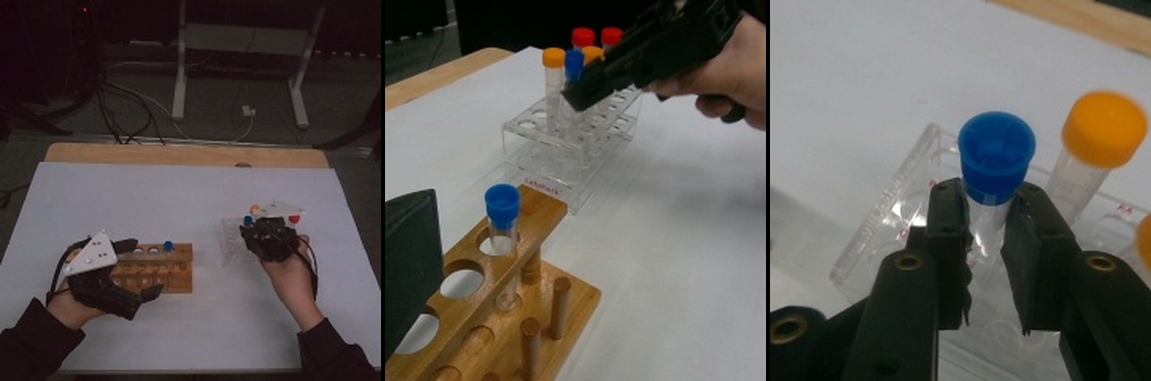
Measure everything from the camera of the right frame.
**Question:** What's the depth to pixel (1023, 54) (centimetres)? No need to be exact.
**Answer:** Its depth is about 30 centimetres.

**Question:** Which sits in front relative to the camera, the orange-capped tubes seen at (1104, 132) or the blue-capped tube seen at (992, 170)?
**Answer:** That's the blue-capped tube.

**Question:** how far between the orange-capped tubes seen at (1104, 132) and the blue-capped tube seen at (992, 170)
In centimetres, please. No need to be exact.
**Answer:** I get 4 centimetres.

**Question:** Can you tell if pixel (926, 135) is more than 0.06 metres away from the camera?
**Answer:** yes

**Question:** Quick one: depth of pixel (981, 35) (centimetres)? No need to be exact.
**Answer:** 31 centimetres or so.

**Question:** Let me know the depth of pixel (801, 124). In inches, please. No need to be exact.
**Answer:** Somewhere near 9 inches.

